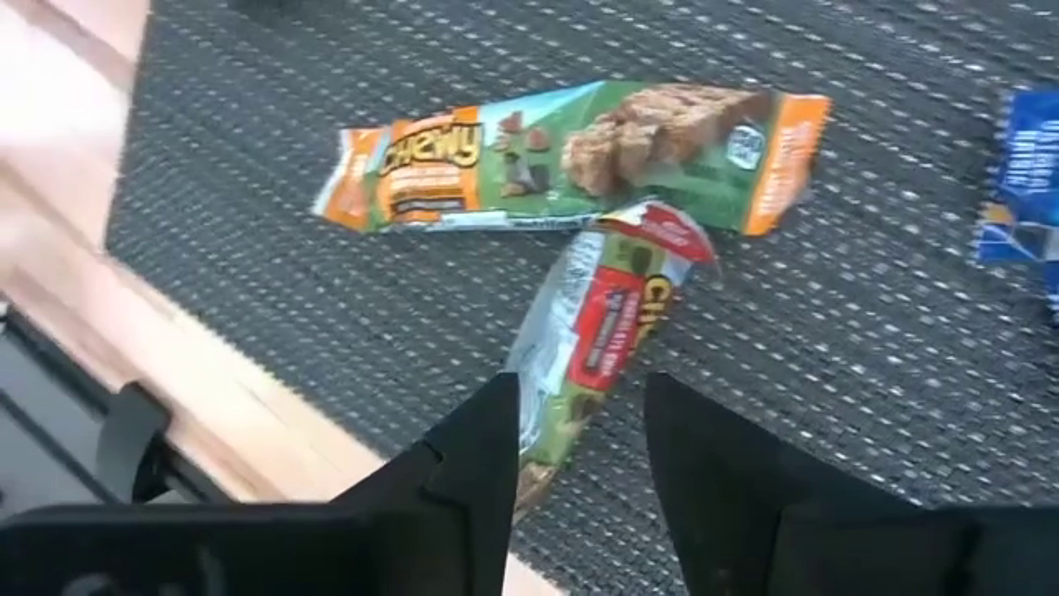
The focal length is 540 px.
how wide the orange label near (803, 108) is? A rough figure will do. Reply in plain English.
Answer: For the orange label near (803, 108), the width is 10 millimetres.
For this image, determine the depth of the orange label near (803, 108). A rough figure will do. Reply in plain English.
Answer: The orange label near (803, 108) is at a depth of 128 millimetres.
